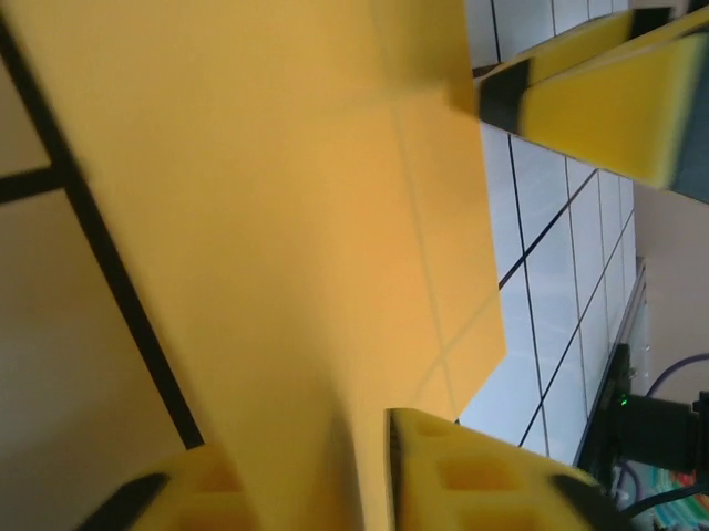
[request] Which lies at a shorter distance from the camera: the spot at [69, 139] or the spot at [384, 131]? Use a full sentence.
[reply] The spot at [69, 139] and the spot at [384, 131] differ in depth, and the closer of them is the spot at [69, 139].
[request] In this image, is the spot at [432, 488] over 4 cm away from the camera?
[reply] yes
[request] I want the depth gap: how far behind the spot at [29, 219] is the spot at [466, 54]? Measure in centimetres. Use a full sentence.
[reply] Subtracting the depth of the spot at [29, 219] from that of the spot at [466, 54] gives 11.3 cm.
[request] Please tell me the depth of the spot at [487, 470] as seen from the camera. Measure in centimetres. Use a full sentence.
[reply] In camera coordinates, the spot at [487, 470] has a depth of 6.9 cm.
